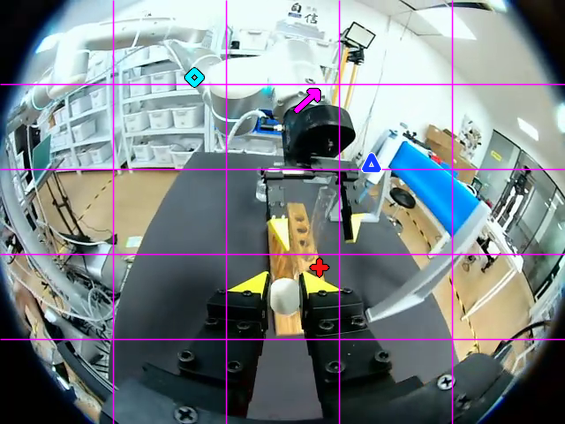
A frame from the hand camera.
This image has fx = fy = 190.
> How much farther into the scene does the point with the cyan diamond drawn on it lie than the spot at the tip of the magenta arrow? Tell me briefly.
Something like 0.102 m.
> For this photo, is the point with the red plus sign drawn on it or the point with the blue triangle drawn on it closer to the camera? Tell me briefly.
The point with the red plus sign drawn on it is nearer the lens.
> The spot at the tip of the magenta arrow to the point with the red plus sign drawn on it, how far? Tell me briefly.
It's about 0.262 m.
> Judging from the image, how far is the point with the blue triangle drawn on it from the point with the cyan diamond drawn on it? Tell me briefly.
They're about 0.478 m apart.
